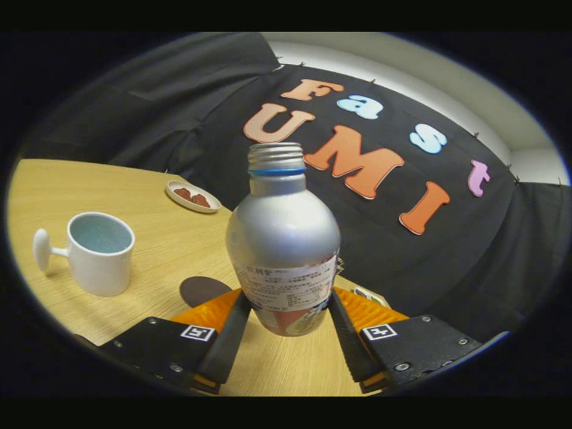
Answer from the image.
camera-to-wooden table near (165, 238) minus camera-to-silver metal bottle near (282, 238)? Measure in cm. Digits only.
27.8
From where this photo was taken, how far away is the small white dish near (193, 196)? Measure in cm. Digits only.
68.1
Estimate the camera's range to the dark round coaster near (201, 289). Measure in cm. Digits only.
29.6
